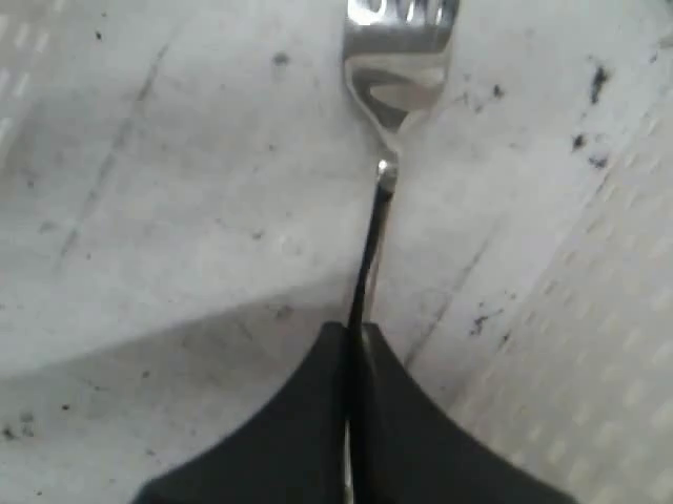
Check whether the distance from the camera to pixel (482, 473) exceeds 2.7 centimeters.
yep
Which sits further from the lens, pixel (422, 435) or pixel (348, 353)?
pixel (348, 353)
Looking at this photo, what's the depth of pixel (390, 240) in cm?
13 centimeters
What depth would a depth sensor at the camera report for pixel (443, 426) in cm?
7 centimeters
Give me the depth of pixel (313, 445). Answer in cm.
7 centimeters
